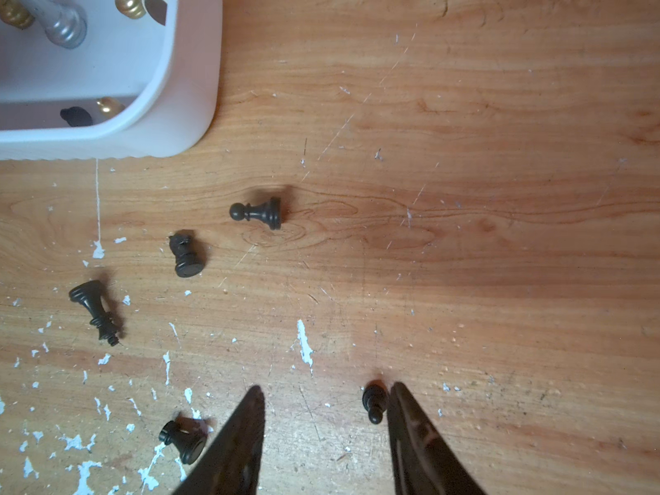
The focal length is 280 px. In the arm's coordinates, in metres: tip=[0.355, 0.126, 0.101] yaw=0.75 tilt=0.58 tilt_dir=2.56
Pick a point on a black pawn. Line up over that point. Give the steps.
Black pawn: pixel (264, 212)
Where the gripper would land: (351, 339)
Offset right in the image ~ -0.057 m
Offset up in the image ~ 0.078 m
Image right, in the arm's axes = (cos(yaw), sin(yaw)) = (cos(0.75), sin(0.75)) = (0.732, 0.682)
Image up, in the arm's axes = (-sin(yaw), cos(yaw)) = (-0.682, 0.732)
Move = offset right * image right + offset up * image up = -0.057 * (0.732, 0.682) + 0.078 * (-0.682, 0.732) = (-0.095, 0.018) m
Target = tip + move = (0.355, 0.126) + (-0.095, 0.018) = (0.260, 0.144) m
Distance to move = sqrt((-0.095)**2 + 0.018**2) = 0.097 m
Lined up to begin with (within 0.02 m)? 0.097 >= 0.02, so no
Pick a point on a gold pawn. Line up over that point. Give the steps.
Gold pawn: pixel (22, 23)
Where the gripper would land: (351, 339)
Offset right in the image ~ -0.277 m
Offset up in the image ~ 0.235 m
Image right, in the arm's axes = (cos(yaw), sin(yaw)) = (cos(0.75), sin(0.75)) = (0.732, 0.682)
Image up, in the arm's axes = (-sin(yaw), cos(yaw)) = (-0.682, 0.732)
Move = offset right * image right + offset up * image up = -0.277 * (0.732, 0.682) + 0.235 * (-0.682, 0.732) = (-0.363, -0.017) m
Target = tip + move = (0.355, 0.126) + (-0.363, -0.017) = (-0.008, 0.109) m
Distance to move = sqrt((-0.363)**2 + (-0.017)**2) = 0.363 m
Lined up to begin with (within 0.02 m)? 0.363 >= 0.02, so no
